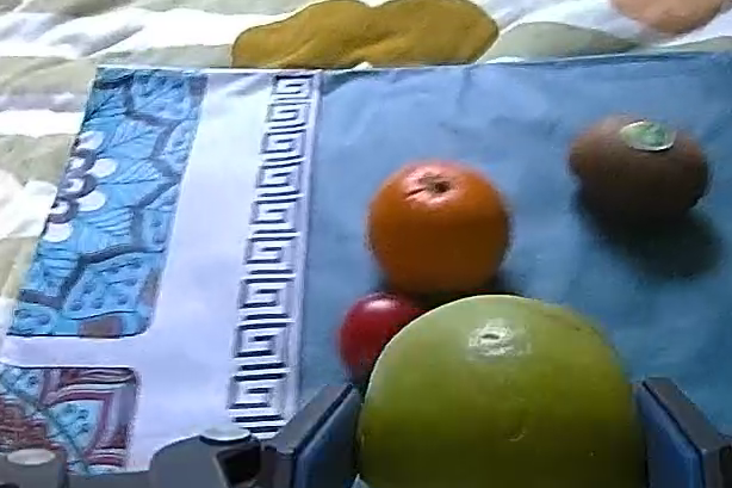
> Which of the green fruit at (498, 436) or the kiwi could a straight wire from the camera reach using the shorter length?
the green fruit
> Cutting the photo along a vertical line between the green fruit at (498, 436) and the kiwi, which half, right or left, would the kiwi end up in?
right
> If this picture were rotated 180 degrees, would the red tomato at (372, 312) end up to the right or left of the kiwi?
right
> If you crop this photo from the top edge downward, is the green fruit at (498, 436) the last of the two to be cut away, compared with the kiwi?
yes
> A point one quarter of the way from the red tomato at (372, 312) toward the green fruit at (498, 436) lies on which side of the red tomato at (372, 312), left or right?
right
